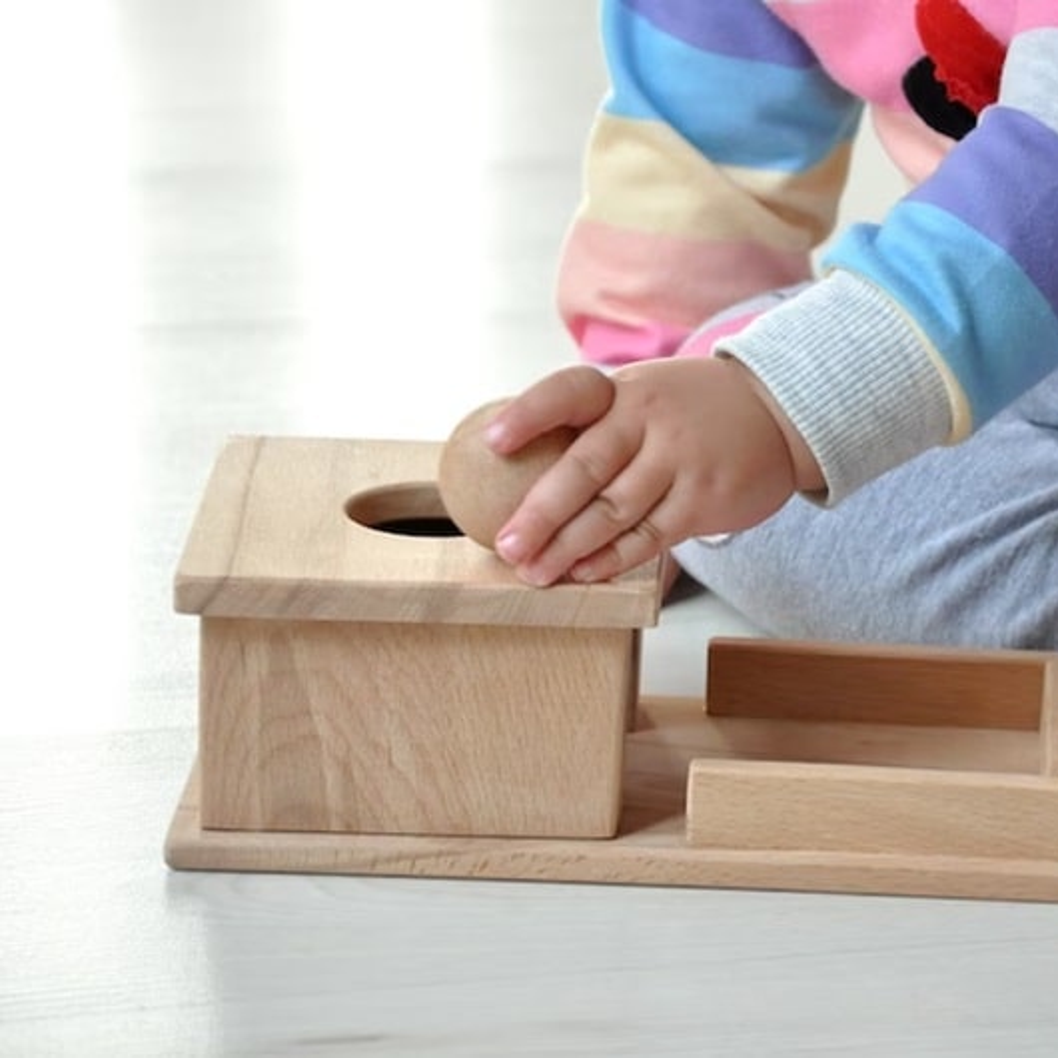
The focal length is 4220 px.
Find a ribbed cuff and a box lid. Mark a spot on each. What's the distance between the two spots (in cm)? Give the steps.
Ribbed cuff: at (849, 380), depth ~ 115.1 cm
Box lid: at (366, 545), depth ~ 115.2 cm
Gap across the image ~ 13.9 cm
Depth gap = 115.2 - 115.1 = 0.1 cm
Distance = sqrt(gap across the image**2 + depth gap**2) = sqrt(13.9**2 + 0.1**2) = 13.9 cm
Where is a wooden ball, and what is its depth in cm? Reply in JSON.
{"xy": [492, 474], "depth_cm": 114.2}
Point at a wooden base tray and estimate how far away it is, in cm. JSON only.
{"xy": [709, 865], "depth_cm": 116.7}
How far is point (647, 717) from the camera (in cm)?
125.1
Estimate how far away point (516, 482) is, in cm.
114.0
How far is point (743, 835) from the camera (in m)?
1.173
